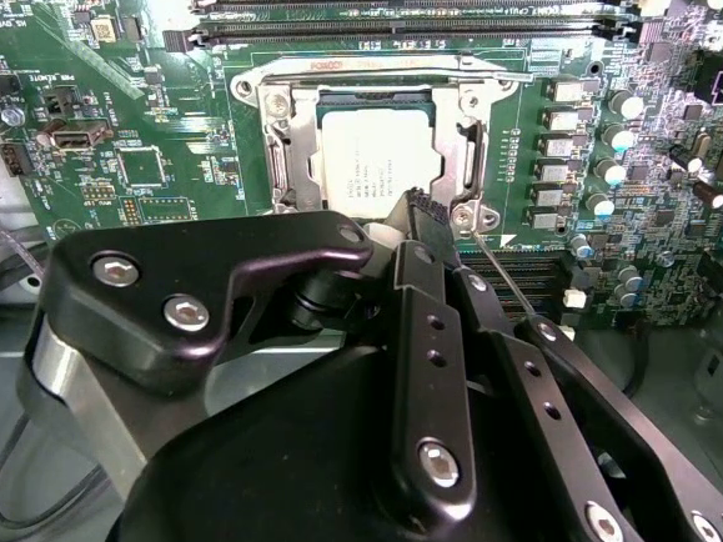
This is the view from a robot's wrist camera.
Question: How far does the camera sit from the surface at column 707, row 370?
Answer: Roughly 20.1 cm.

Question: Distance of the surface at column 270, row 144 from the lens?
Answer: Looks like 18.3 cm.

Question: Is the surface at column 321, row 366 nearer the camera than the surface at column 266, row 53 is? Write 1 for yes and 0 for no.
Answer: 1

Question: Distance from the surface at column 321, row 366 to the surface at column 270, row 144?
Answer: It's about 12.0 cm.

